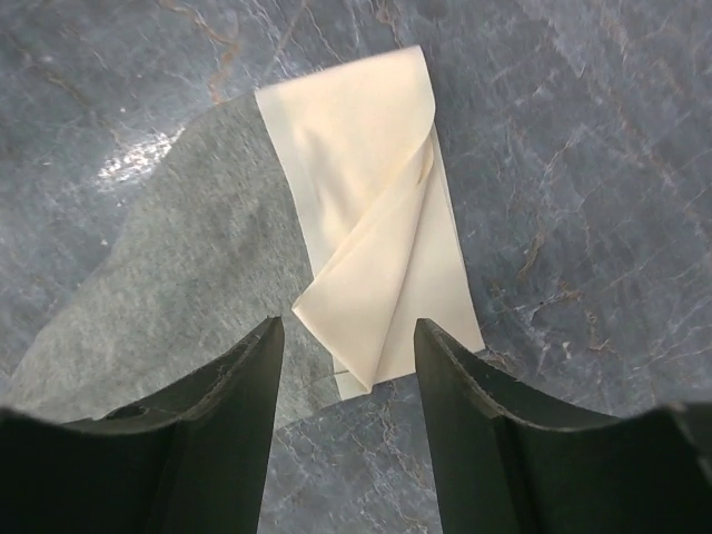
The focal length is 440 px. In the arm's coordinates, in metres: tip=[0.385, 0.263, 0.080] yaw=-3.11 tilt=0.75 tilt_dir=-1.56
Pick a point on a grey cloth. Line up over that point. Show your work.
Grey cloth: pixel (208, 258)
Where the gripper would land: (347, 296)
Gap right in the picture: about -0.065 m
Gap up in the picture: about 0.018 m
Picture right, in the arm's axes = (cos(yaw), sin(yaw)) = (cos(-3.11), sin(-3.11)) = (-1.000, -0.032)
Picture up, in the arm's axes = (-sin(yaw), cos(yaw)) = (0.032, -1.000)
Move = gap right * picture right + gap up * picture up = -0.065 * (-1.000, -0.032) + 0.018 * (0.032, -1.000) = (0.066, -0.016) m
Goal = tip + move = (0.385, 0.263) + (0.066, -0.016) = (0.451, 0.247) m
Length of the move = sqrt(0.066^2 + (-0.016)^2) = 0.068 m
Lined up before moving (within 0.02 m)? 0.068 >= 0.02, so no
